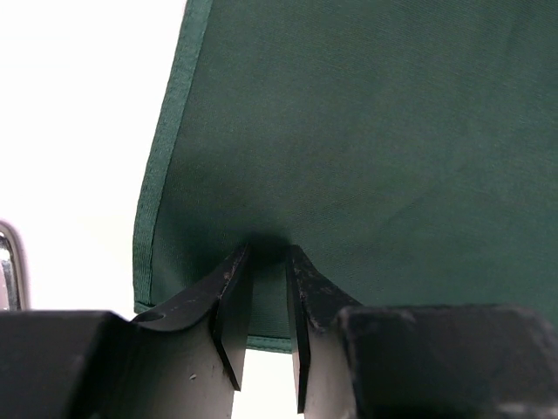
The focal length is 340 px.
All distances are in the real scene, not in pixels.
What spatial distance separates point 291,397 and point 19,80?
0.191 m

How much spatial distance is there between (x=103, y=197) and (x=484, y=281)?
0.182 m

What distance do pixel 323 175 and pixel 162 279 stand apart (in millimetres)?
82

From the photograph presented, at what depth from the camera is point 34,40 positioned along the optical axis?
113mm

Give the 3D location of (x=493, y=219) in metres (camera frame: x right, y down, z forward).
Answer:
(0.099, 0.002, 0.159)

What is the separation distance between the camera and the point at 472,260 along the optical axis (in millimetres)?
165

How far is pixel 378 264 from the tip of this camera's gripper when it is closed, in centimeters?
5.3

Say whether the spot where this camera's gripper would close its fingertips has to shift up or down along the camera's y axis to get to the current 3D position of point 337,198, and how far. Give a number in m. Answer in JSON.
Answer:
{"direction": "up", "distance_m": 0.023}

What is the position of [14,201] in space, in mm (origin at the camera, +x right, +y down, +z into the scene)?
(-104, -5, 131)

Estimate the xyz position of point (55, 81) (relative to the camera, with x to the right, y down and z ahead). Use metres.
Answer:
(-0.079, -0.047, 0.118)

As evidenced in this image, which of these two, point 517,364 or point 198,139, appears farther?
point 198,139

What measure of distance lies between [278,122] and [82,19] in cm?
7.4

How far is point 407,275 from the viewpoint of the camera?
0.539 ft

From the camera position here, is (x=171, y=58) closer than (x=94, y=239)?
Yes

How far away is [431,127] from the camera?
14.1 cm

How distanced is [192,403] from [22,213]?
11.6 cm

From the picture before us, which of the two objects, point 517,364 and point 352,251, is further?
point 352,251

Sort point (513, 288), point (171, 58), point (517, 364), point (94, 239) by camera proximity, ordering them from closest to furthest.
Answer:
1. point (517, 364)
2. point (171, 58)
3. point (94, 239)
4. point (513, 288)

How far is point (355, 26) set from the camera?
12.4 cm

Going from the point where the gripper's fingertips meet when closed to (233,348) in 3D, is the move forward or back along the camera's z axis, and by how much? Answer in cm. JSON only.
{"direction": "back", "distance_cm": 5.3}

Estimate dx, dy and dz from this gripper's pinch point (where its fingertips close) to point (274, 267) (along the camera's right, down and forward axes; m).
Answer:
(0.003, 0.008, 0.005)

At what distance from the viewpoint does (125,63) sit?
0.119 meters

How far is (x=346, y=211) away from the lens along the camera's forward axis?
147 mm

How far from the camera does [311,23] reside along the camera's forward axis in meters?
0.121

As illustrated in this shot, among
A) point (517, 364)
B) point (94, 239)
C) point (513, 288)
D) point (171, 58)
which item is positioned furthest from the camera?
point (513, 288)

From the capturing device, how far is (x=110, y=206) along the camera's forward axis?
0.137 meters
